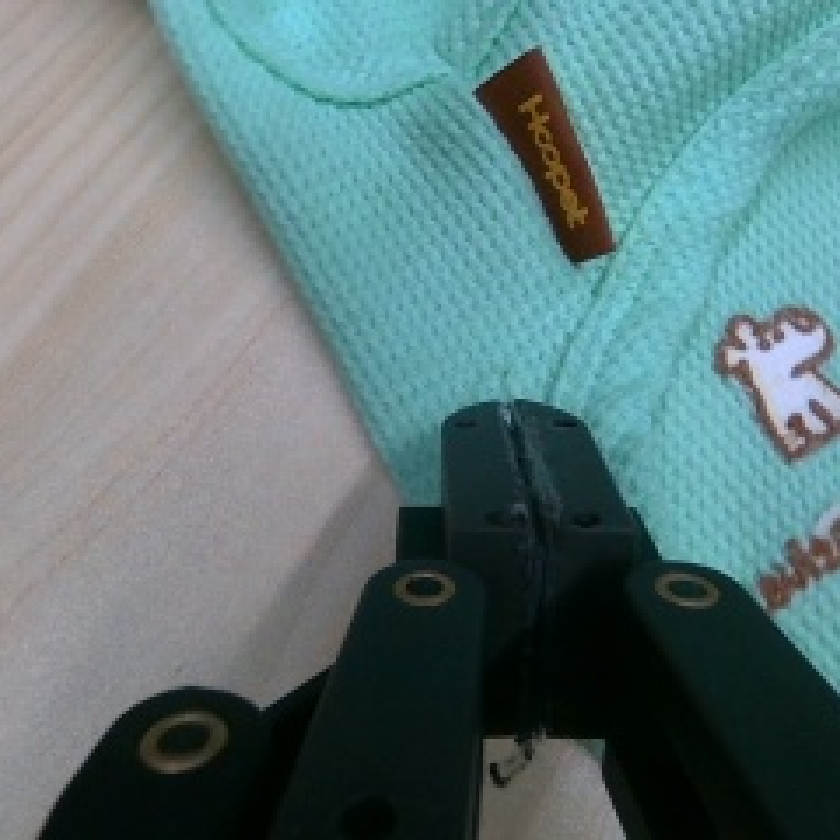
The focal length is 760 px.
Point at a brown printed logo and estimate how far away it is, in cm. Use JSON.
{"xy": [771, 351], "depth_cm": 10.1}
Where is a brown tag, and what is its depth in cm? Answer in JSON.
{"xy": [519, 96], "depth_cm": 10.6}
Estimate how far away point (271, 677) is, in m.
0.10
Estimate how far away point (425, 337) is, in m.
0.10
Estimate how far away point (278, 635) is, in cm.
10.4
